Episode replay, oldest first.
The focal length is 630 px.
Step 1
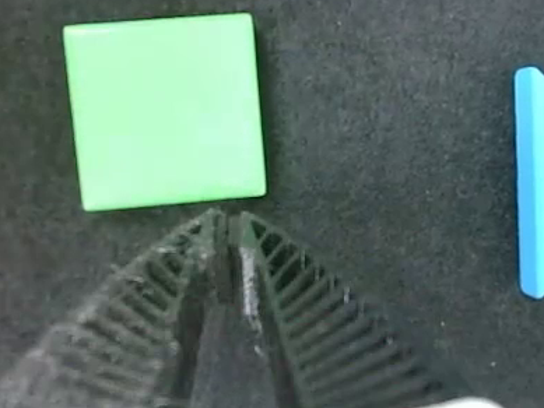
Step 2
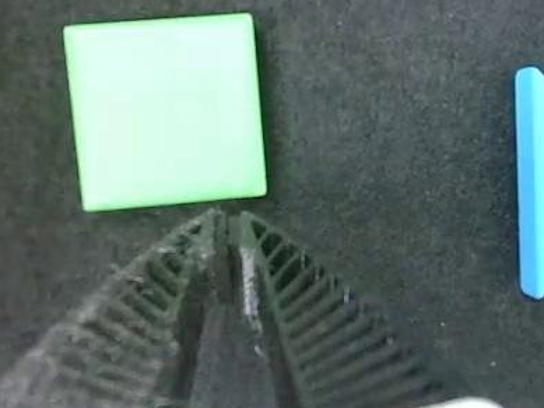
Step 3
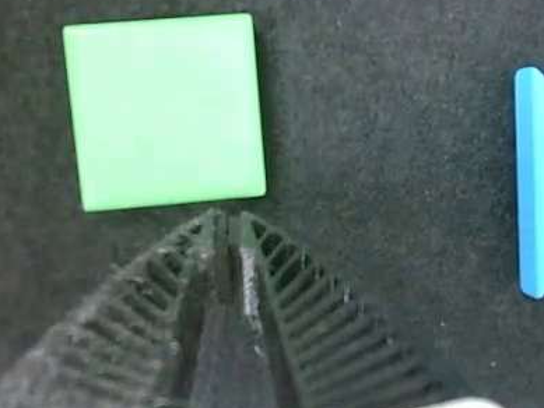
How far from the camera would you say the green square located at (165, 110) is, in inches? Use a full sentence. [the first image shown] Measured from the camera, the green square located at (165, 110) is 4.8 inches away.
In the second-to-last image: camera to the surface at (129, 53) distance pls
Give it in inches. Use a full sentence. The distance from the camera to the surface at (129, 53) is 4.7 inches.
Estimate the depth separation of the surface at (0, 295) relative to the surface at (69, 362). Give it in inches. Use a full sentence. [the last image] The additional distance from the camera to the surface at (0, 295), beyond the surface at (69, 362), is 1.7 inches.
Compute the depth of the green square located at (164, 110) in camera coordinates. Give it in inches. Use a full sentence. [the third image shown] By my estimate, the green square located at (164, 110) is 4.8 inches from the camera.
